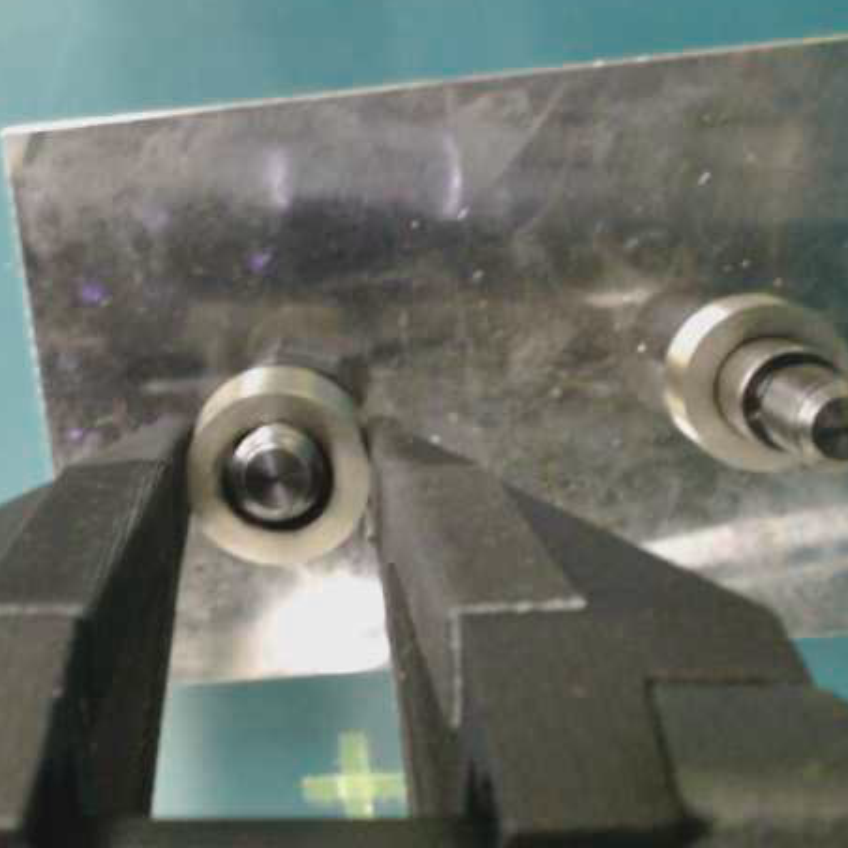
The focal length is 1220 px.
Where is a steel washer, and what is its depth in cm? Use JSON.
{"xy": [276, 518], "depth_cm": 16.0}
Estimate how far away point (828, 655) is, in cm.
23.9
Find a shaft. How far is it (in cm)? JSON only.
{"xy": [272, 473], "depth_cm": 15.3}
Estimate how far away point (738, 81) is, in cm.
19.2
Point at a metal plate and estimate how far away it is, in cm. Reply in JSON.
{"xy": [443, 227], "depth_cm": 20.0}
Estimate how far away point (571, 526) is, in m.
0.109
